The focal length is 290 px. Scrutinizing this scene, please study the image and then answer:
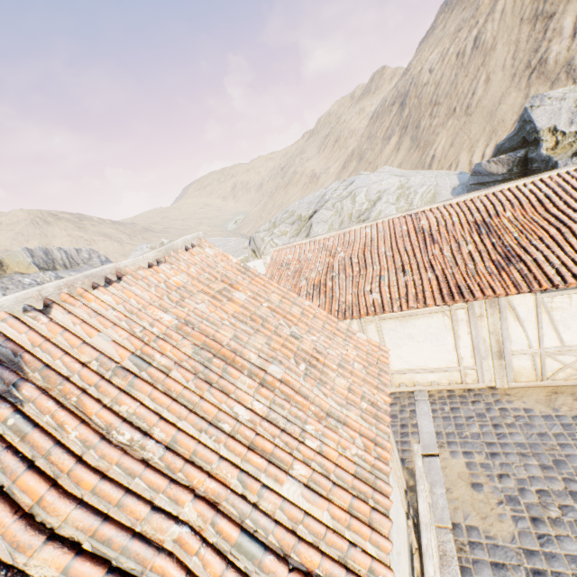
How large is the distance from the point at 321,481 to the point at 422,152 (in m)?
46.4

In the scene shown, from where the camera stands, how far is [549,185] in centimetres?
764

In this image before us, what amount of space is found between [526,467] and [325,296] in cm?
539

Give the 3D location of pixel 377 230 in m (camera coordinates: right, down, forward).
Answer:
(2.89, -1.89, 9.38)

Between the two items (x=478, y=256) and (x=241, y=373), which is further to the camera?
(x=478, y=256)

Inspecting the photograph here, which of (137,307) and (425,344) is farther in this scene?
(425,344)

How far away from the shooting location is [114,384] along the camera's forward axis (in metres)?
2.72

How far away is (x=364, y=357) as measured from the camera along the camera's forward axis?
4.92 metres

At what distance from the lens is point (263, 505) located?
2.50m

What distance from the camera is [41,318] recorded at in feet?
9.50

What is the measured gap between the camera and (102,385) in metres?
2.66

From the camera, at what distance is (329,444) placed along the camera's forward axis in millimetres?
3270

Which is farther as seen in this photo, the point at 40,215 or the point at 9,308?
the point at 40,215

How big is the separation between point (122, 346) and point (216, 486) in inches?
66.2

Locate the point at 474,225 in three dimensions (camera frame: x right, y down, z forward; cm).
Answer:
(493, -166, 764)

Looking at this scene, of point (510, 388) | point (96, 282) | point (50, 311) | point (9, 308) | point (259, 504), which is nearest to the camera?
point (259, 504)

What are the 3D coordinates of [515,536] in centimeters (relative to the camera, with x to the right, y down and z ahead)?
(370, 405, 470)

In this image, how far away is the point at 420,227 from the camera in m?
8.59

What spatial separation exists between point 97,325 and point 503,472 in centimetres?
747

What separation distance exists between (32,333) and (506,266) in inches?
317

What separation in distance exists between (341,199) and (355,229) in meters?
11.7

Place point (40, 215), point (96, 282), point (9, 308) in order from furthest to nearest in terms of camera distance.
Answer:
point (40, 215) > point (96, 282) > point (9, 308)

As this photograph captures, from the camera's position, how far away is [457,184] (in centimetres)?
2108
